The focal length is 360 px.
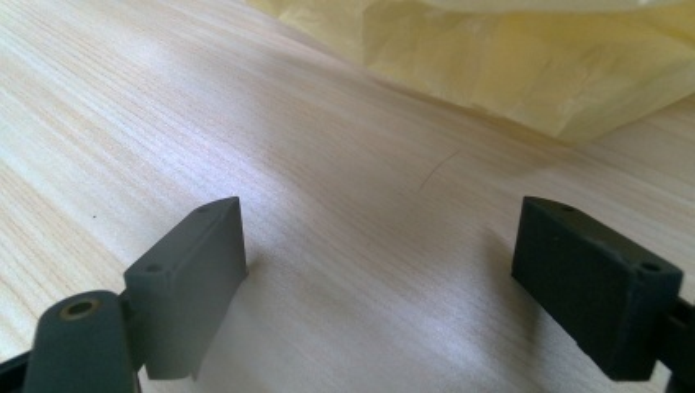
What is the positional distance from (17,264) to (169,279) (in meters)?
0.084

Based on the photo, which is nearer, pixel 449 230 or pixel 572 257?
pixel 572 257

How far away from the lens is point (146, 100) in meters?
0.136

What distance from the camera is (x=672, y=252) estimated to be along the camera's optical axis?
105mm

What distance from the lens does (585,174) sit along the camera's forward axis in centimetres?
11.8

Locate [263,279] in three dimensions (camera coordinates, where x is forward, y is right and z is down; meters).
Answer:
(0.102, -0.024, 0.024)

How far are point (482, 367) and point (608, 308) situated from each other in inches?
1.50

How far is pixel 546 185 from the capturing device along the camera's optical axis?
0.381 ft

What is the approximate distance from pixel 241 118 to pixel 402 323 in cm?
9.0

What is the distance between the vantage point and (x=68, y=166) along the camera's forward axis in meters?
0.122

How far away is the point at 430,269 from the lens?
0.338 ft

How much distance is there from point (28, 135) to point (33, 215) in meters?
0.036

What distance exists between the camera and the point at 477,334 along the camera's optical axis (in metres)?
0.094

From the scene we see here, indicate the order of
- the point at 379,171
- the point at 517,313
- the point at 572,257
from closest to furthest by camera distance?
1. the point at 572,257
2. the point at 517,313
3. the point at 379,171

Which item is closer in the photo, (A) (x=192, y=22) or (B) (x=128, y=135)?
(B) (x=128, y=135)

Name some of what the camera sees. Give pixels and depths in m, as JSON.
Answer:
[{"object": "yellow bag", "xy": [531, 56], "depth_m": 0.130}]

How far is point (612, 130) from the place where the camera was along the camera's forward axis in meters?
0.127

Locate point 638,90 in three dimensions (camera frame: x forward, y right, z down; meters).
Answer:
(0.127, 0.105, -0.038)
